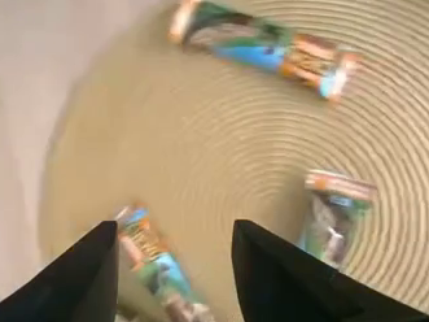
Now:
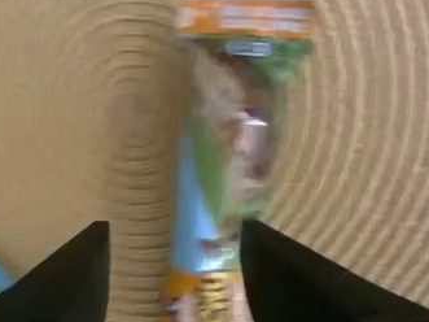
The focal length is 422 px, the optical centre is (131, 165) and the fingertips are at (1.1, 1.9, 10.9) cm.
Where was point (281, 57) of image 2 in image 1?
[356, 208]
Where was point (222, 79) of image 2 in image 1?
[325, 212]
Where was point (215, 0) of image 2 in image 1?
[326, 175]
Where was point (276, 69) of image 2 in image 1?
[353, 213]
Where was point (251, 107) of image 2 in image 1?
[336, 227]
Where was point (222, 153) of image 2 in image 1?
[320, 246]
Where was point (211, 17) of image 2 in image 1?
[325, 183]
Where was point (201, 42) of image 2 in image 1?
[316, 192]
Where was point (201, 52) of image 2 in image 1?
[316, 197]
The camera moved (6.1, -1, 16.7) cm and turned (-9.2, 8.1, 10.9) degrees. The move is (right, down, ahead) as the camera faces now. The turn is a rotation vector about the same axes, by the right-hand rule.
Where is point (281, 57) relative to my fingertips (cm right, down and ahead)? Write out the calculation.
Same point in image 1: (356, 208)
Lens distortion: small
With the camera's turn undone = (356, 208) rotated by (9.2, -8.1, -10.9) degrees = (283, 104)
Shift in y = 104 - 57 = 47 px
Pixels from centre = 104 - 165 = -61 px
Depth = (focal length × move down - pixels from centre × move ahead) / shift = (422 × (-1) - (-61) × 16.7) / 47 = (-422 - (-1018.7)) / 47 = 596.7 / 47 = 12.7 cm
Right of the camera = (x - centre x) × depth / focal length = (281 - 131) × 12.7 / 422 = 4.5 cm
Down from the camera = (y - centre y) × depth / focal length = (57 - 165) × 12.7 / 422 = -3.3 cm
From the fingertips = (right, down, depth) - fingertips = (4.5, -3.3, 12.7) - (1.1, 1.9, 10.9) = (3.4, -5.2, 1.8) cm
Between the fingers? no
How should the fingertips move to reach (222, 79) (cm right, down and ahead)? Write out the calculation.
Same point in image 1: (325, 212)
Lens distortion: small
With the camera's turn undone = (325, 212) rotated by (9.2, -8.1, -10.9) degrees = (256, 114)
Shift in y = 114 - 79 = 35 px
Pixels from centre = 114 - 165 = -51 px
Depth = (focal length × move down - pixels from centre × move ahead) / shift = (422 × (-1) - (-51) × 16.7) / 35 = (-422 - (-851.7)) / 35 = 429.7 / 35 = 12.3 cm
Right of the camera = (x - centre x) × depth / focal length = (222 - 131) × 12.3 / 422 = 2.7 cm
Down from the camera = (y - centre y) × depth / focal length = (79 - 165) × 12.3 / 422 = -2.5 cm
From the fingertips = (right, down, depth) - fingertips = (2.7, -2.5, 12.3) - (1.1, 1.9, 10.9) = (1.6, -4.4, 1.4) cm
Between the fingers? no
